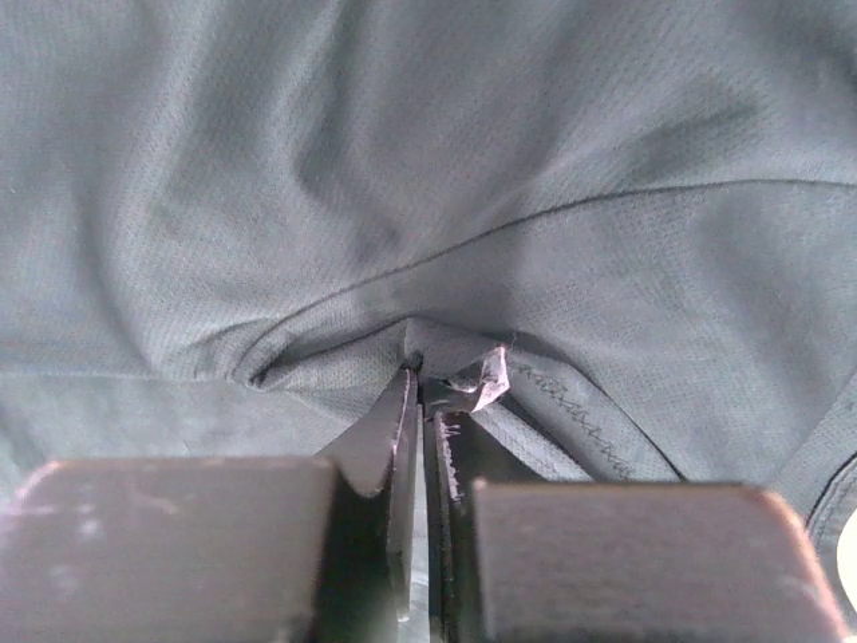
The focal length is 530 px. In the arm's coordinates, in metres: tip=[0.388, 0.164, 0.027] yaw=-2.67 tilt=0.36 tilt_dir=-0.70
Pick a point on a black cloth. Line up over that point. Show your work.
Black cloth: pixel (402, 161)
Going straight down, the gripper lands at: (421, 379)
Offset right in the image ≈ -0.006 m
Offset up in the image ≈ 0.060 m
Image right, in the arm's axes = (cos(yaw), sin(yaw)) = (cos(-2.67), sin(-2.67)) = (-0.891, -0.454)
Image up, in the arm's axes = (-sin(yaw), cos(yaw)) = (0.454, -0.891)
Move = offset right * image right + offset up * image up = -0.006 * (-0.891, -0.454) + 0.060 * (0.454, -0.891) = (0.033, -0.051) m
New position = tip + move = (0.388, 0.164) + (0.033, -0.051) = (0.421, 0.113) m
Distance to move = sqrt(0.033^2 + (-0.051)^2) = 0.061 m
Already lined up (within 0.02 m)? 0.061 >= 0.02, so no
